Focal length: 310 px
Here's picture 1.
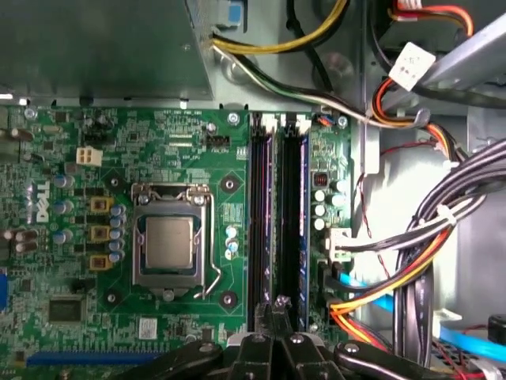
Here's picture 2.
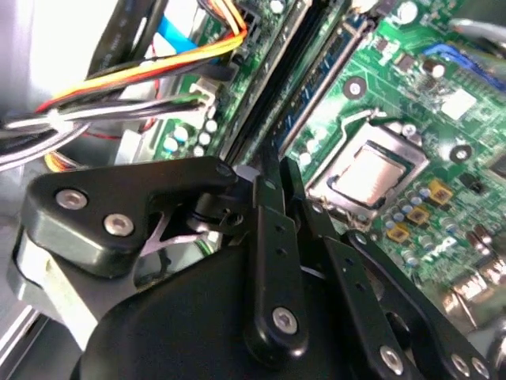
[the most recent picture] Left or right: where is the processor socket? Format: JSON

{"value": "right"}

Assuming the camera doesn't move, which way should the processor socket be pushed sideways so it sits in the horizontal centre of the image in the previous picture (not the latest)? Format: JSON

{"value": "right"}

